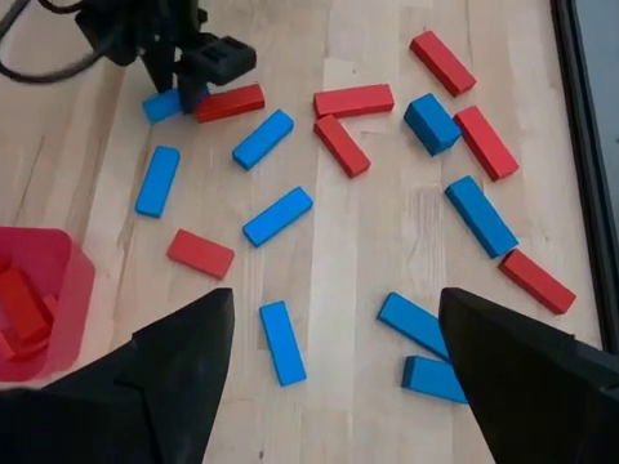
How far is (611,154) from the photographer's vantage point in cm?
149.3

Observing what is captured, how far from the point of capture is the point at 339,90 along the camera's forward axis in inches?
18.93

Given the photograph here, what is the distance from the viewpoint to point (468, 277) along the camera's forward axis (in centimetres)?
43.6

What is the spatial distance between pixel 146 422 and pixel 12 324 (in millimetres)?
397

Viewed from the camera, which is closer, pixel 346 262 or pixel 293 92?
pixel 346 262

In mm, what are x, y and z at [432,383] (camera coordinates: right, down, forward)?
(110, 136, 372)

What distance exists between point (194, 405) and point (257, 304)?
0.338 metres

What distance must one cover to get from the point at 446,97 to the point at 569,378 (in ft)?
1.624

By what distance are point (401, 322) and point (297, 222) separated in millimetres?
146

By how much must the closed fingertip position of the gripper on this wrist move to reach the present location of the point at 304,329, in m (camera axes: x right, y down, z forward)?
(-0.013, 0.076, 0.298)

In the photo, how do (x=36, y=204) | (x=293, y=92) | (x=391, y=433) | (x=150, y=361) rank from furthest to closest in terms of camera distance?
(x=293, y=92)
(x=36, y=204)
(x=391, y=433)
(x=150, y=361)

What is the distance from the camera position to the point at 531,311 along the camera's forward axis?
428 millimetres

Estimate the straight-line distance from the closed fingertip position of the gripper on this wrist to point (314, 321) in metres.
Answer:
0.309

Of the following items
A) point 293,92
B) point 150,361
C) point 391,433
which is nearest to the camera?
point 150,361

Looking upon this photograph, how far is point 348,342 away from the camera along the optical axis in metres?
0.406

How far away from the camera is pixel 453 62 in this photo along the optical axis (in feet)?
1.662

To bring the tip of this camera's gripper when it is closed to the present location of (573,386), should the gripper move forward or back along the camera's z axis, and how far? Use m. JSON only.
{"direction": "back", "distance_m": 0.046}

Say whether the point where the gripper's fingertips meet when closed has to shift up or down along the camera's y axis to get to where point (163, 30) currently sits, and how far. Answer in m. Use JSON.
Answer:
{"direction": "up", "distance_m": 0.199}

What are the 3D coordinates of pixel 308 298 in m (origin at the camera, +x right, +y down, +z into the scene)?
(-0.001, 0.066, 0.417)

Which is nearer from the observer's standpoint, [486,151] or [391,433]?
[391,433]

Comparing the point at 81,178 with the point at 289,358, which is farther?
the point at 81,178

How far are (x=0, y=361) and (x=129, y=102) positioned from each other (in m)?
0.296

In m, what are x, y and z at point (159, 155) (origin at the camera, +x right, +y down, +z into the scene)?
(-0.160, -0.082, 0.440)

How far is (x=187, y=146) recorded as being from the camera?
1.508 ft

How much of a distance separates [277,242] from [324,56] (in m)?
0.247

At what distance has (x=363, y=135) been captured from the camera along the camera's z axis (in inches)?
18.90

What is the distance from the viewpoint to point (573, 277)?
1.450 feet
